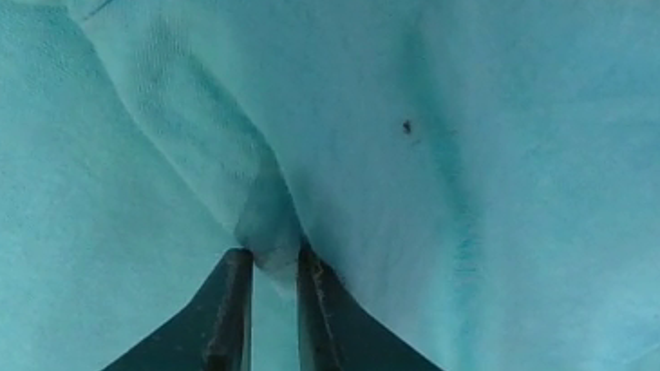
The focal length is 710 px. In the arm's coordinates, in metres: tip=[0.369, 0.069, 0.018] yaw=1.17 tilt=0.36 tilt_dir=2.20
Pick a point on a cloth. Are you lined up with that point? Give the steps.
Cloth: at (69, 15)
Spot straight below the gripper: (269, 255)
Error right in the picture ≈ -0.032 m
Error up in the picture ≈ 0.055 m
Picture right, in the arm's axes = (cos(yaw), sin(yaw)) = (cos(1.17), sin(1.17)) = (0.390, 0.921)
Picture up, in the arm's axes = (-sin(yaw), cos(yaw)) = (-0.921, 0.390)
Move = error right × picture right + error up × picture up = -0.032 × (0.390, 0.921) + 0.055 × (-0.921, 0.390) = (-0.063, -0.008) m
Target = tip + move = (0.369, 0.069) + (-0.063, -0.008) = (0.306, 0.061) m
Length of the move = √((-0.063)² + (-0.008)²) = 0.064 m
Lined up (within 0.02 m)? 0.064 ≥ 0.02, so no
